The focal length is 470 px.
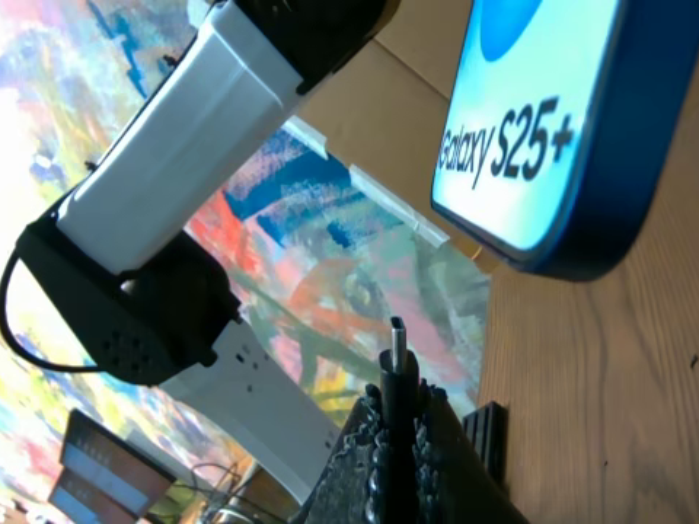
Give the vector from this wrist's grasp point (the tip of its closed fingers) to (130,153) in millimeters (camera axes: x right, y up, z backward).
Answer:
(-124, 92, -166)

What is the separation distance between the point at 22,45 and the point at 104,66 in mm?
175

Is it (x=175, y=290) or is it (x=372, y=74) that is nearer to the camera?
(x=175, y=290)

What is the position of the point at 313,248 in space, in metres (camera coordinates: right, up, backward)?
(-0.074, 0.030, -1.038)

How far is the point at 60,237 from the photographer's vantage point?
0.294 metres

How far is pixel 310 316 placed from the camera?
116.4cm

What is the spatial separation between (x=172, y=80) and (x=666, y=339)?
1.534 ft

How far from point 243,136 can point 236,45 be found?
43 mm

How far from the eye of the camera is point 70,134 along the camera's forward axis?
1051mm

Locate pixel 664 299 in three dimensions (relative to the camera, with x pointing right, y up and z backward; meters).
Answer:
(0.328, -0.039, -0.464)

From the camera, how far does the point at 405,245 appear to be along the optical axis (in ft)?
3.153

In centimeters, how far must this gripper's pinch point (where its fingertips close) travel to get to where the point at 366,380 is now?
117.5

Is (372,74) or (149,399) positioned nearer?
(372,74)

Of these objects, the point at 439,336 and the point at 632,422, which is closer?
the point at 632,422

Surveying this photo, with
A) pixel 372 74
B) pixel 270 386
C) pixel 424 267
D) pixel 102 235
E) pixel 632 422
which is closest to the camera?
pixel 102 235

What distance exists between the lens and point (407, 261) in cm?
98.1

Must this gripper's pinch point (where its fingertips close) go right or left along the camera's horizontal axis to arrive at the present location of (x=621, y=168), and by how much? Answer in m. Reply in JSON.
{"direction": "right", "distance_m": 0.016}

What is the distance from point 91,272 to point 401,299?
2.610 ft

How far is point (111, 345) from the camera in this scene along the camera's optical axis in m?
0.314

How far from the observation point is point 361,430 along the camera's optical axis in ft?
0.254

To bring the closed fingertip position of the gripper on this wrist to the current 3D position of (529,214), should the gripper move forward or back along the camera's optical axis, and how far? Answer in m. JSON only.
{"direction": "back", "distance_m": 0.048}

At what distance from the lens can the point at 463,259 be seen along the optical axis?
93.7 cm

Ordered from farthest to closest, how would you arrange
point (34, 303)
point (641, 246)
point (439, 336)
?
1. point (34, 303)
2. point (439, 336)
3. point (641, 246)

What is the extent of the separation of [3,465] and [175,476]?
3.298 feet

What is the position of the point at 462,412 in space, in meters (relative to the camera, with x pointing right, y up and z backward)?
(0.281, -0.373, -1.151)

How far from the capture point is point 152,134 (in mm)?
252

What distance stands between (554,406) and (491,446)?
0.292ft
